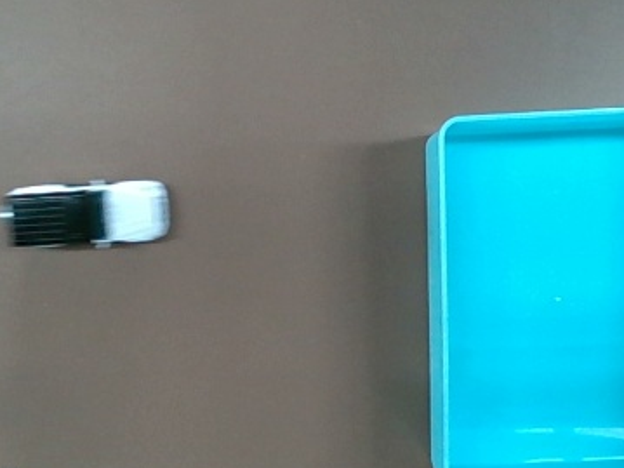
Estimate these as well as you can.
### Depth reading at the spot at pixel (x=18, y=414)?
0.600 meters

### Need depth of the spot at pixel (x=306, y=392) from the camera.
0.604 meters

### What is the depth value of the spot at pixel (x=245, y=374)?
0.601 meters

### I'm checking: the spot at pixel (x=240, y=446) further than 1 meter from the camera? Answer yes or no.
No

